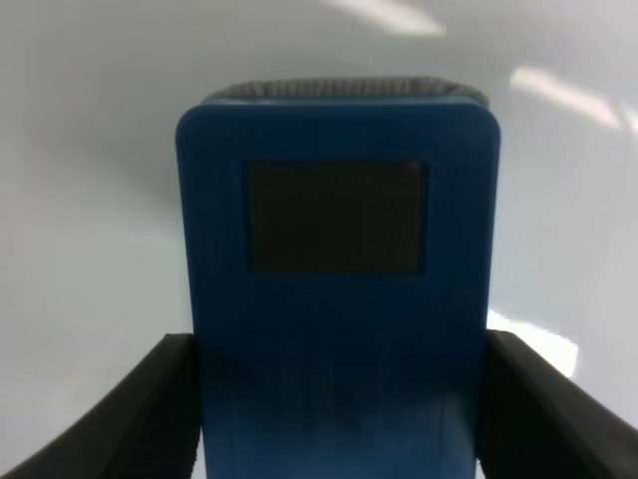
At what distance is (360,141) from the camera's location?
0.330 feet

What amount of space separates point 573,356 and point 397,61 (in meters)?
0.093

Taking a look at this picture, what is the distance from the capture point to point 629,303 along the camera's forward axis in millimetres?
163

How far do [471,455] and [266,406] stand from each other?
0.129 ft

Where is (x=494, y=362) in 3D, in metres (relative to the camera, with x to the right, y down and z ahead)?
(0.032, 0.021, 0.109)

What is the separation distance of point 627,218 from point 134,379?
0.425 ft

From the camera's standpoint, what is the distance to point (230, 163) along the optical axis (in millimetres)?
102

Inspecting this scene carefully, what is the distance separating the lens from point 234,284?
0.353 feet

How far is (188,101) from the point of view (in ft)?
0.521

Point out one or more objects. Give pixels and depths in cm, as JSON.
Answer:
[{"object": "eraser", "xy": [338, 270], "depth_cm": 10.6}]

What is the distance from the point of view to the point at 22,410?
0.590 feet

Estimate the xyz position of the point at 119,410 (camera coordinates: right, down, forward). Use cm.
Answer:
(-2.9, 2.4, 8.8)

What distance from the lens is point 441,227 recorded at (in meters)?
0.104

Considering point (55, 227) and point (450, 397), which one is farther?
point (55, 227)

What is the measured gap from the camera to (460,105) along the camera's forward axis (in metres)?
0.099

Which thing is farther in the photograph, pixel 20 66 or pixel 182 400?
pixel 20 66

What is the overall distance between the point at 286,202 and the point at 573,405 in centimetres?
5.5
